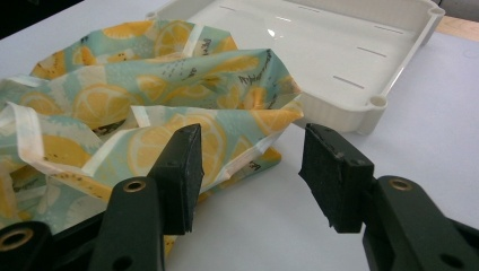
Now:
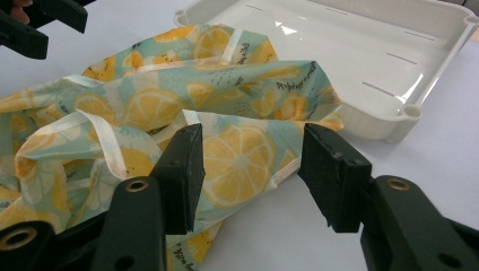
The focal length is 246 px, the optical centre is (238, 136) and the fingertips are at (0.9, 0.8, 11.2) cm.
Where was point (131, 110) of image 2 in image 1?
[79, 107]
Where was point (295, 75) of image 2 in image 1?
[254, 66]
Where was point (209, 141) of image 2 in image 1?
[150, 129]
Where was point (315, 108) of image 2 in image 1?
[275, 99]
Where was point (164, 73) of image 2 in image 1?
[112, 67]
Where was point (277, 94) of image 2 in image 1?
[241, 88]
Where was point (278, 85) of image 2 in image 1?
[241, 79]
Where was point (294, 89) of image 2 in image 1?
[255, 81]
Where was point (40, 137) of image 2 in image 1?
out of view
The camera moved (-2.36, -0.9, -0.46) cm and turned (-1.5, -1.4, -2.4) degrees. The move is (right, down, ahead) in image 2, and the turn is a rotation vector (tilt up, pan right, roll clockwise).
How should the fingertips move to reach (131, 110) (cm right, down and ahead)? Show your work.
In image 1: (79, 107)
Lens distortion: small
Without the rotation = (79, 107) rotated by (1.5, 1.4, 2.4) degrees = (88, 94)
Parallax in x = 88 - 131 = -43 px
Pixels from centre = 88 - 238 = -150 px
Depth = (focal length * move right - pixels from centre * move ahead) / parallax = (246 * (-2.36) - (-150) * (-0.46)) / (-43) = (-580.56 - 69) / (-43) = -649.56 / (-43) = 15.1 cm
Right of the camera = (x - centre x) * depth / focal length = (131 - 238) * 15.1 / 246 = -6.6 cm
Down from the camera = (y - centre y) * depth / focal length = (110 - 136) * 15.1 / 246 = -1.6 cm
Offset = (right, down, depth) - fingertips = (-6.6, -1.6, 15.1) - (0.9, 0.8, 11.2) = (-7.5, -2.4, 3.9) cm
Would closing now pinch that exact spot? no
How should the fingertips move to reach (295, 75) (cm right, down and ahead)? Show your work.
In image 1: (254, 66)
Lens distortion: small
Without the rotation = (254, 66) rotated by (1.5, 1.4, 2.4) degrees = (263, 60)
Parallax in x = 263 - 295 = -32 px
Pixels from centre = 263 - 238 = 25 px
Depth = (focal length * move right - pixels from centre * move ahead) / parallax = (246 * (-2.36) - 25 * (-0.46)) / (-32) = (-580.56 - (-11.5)) / (-32) = -569.06 / (-32) = 17.8 cm
Right of the camera = (x - centre x) * depth / focal length = (295 - 238) * 17.8 / 246 = 4.1 cm
Down from the camera = (y - centre y) * depth / focal length = (75 - 136) * 17.8 / 246 = -4.4 cm
Offset = (right, down, depth) - fingertips = (4.1, -4.4, 17.8) - (0.9, 0.8, 11.2) = (3.2, -5.2, 6.6) cm
Would closing now pinch that exact spot? no
